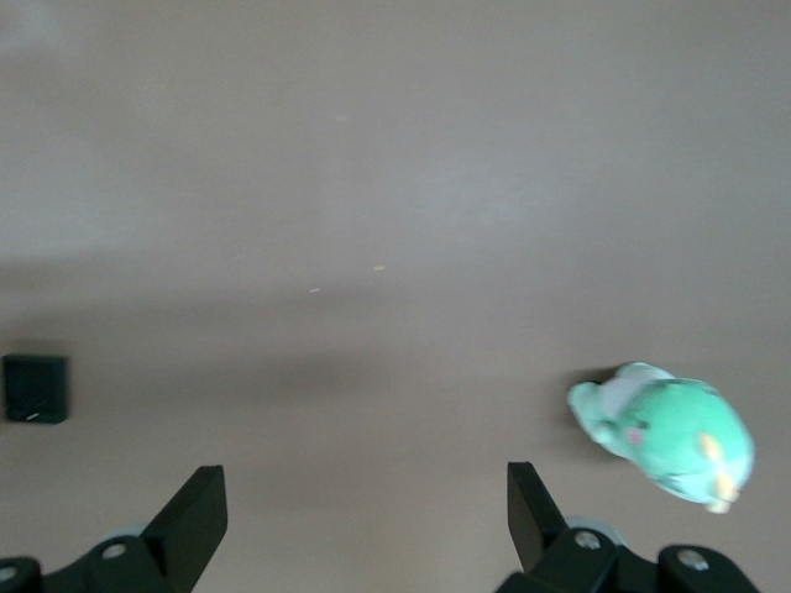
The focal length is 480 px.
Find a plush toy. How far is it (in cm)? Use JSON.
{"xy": [674, 426], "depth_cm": 42.1}
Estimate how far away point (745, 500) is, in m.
0.608
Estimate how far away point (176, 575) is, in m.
0.118
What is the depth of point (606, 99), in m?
0.540
